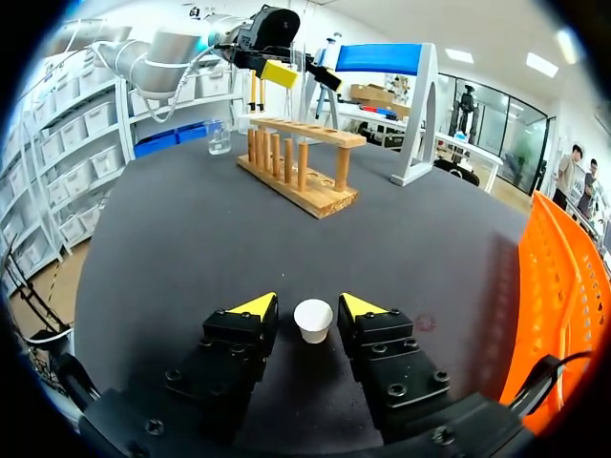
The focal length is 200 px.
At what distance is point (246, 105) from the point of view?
1.610 meters

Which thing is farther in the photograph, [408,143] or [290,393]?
[408,143]

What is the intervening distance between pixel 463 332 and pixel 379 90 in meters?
3.864

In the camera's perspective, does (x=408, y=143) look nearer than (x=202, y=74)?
Yes

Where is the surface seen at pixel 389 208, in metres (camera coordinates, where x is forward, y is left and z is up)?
(0.245, -0.102, 0.019)

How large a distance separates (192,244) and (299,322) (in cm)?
14.2

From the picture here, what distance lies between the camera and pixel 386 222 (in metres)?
0.219

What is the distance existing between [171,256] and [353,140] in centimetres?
22.0

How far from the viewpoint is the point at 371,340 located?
0.081m

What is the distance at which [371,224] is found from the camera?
0.709ft

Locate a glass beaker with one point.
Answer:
(218,138)

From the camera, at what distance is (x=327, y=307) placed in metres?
0.106

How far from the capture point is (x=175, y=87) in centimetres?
25.4

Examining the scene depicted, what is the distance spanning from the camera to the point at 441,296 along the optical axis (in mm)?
133

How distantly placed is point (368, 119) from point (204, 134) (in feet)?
5.224

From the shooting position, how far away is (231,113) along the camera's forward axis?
1.976m

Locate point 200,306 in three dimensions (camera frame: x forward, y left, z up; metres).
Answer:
(0.124, 0.080, -0.062)

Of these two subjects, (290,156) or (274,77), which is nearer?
(274,77)

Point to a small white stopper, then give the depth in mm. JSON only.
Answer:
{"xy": [314, 320], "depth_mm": 100}
